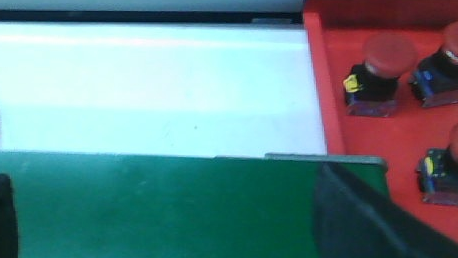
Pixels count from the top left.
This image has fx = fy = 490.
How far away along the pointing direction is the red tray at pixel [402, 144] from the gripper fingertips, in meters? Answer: 0.249 m.
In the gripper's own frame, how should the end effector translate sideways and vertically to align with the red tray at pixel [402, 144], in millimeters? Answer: 193 mm right / 122 mm down.
